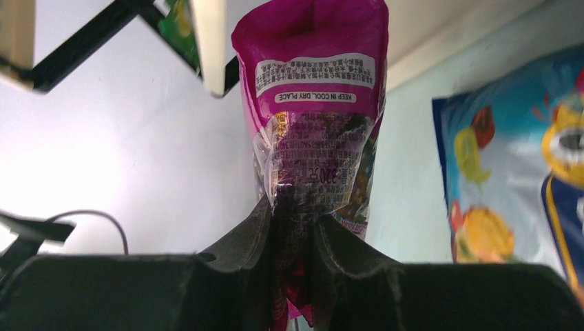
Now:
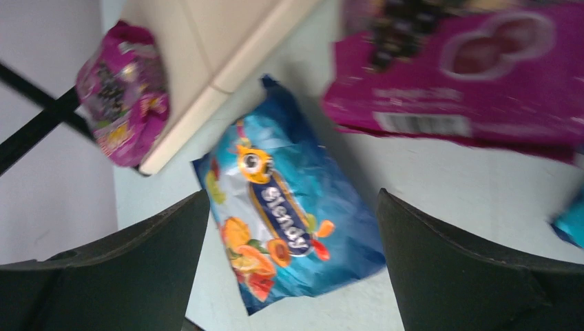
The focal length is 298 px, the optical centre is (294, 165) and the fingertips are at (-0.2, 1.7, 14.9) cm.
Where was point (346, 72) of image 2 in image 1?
out of view
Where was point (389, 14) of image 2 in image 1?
out of view
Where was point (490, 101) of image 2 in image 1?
out of view
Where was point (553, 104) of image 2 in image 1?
out of view
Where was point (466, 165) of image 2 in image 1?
out of view
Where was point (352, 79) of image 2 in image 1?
out of view
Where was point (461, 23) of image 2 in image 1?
out of view
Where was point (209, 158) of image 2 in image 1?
[471, 106]
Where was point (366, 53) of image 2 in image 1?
out of view
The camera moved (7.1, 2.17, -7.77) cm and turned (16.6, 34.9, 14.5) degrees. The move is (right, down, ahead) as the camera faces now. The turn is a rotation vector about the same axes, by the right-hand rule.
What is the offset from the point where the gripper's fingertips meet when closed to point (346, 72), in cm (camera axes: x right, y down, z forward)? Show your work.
Match in image 1: out of view, so can't triangulate
Depth ≈ 17.7 cm
Right of the camera = (x - centre x) × depth / focal length = (346 - 294) × 17.7 / 298 = 3.1 cm
Down from the camera = (y - centre y) × depth / focal length = (72 - 165) × 17.7 / 298 = -5.5 cm
Offset = (right, down, depth) - fingertips = (3.1, -5.5, 17.7) - (-0.2, 1.7, 14.9) = (3.3, -7.2, 2.8) cm
Would closing now pinch that exact spot? no
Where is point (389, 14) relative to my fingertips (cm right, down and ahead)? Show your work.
Match in image 1: out of view, so can't triangulate
Depth ≈ 15.7 cm
Right of the camera ≈ 5.1 cm
Down from the camera ≈ -8.1 cm
Offset = (right, down, depth) - fingertips = (5.1, -8.1, 15.7) - (-0.2, 1.7, 14.9) = (5.3, -9.8, 0.8) cm
Would closing now pinch that exact spot? no
